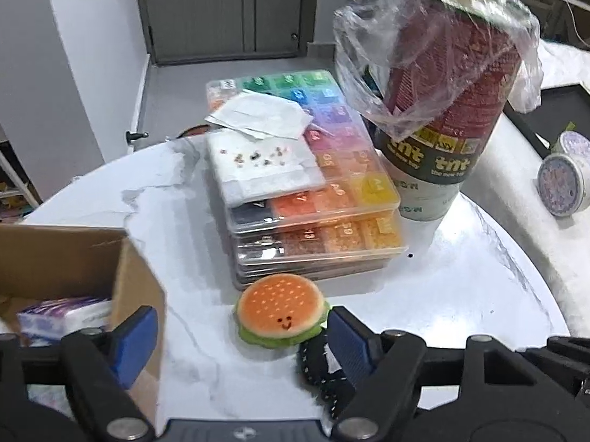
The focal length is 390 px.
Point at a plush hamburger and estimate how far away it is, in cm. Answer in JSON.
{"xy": [280, 311], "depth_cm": 25.7}
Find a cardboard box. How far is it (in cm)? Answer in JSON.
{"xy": [28, 266], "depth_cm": 24.8}
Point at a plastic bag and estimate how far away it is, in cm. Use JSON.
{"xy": [437, 29], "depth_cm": 20.2}
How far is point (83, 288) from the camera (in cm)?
26.5
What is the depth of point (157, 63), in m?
1.765
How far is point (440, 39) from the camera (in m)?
0.204
